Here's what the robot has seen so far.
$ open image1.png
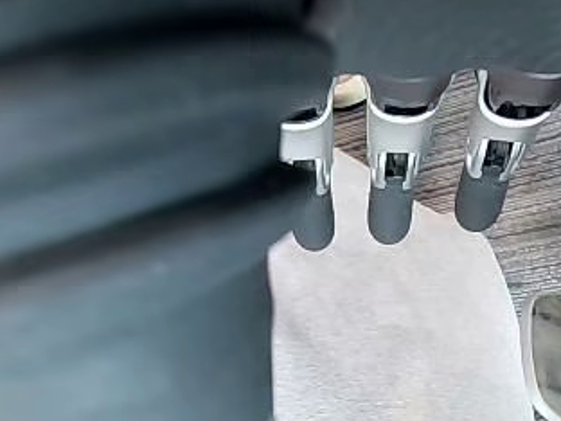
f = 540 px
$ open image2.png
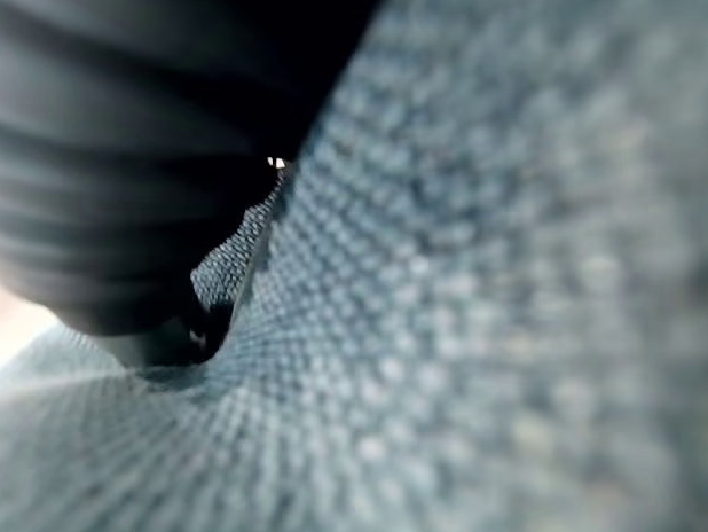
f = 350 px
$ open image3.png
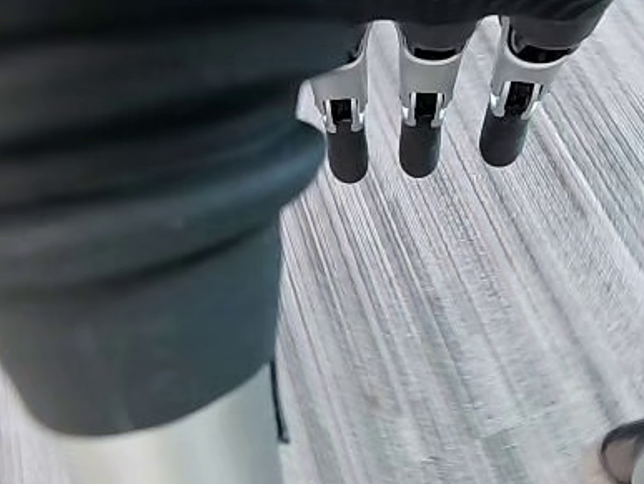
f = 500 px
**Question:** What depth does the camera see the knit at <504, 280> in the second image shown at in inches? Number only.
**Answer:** 1.1

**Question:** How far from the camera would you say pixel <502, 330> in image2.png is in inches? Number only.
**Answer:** 1.0

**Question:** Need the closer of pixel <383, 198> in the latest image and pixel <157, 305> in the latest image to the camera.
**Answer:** pixel <157, 305> in the latest image

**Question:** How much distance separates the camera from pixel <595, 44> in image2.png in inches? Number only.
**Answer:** 1.0

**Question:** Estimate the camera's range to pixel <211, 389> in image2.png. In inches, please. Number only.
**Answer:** 1.6

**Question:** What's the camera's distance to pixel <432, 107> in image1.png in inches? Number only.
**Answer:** 5.4

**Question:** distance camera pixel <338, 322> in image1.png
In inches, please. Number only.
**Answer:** 9.7

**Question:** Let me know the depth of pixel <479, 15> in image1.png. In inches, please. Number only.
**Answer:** 2.9

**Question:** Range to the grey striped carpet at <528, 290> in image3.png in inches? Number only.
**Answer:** 22.4

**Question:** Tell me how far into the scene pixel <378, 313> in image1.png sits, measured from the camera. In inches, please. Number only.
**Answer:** 10.5

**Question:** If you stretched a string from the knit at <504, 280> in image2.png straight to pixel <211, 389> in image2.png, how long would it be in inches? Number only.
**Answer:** 1.4

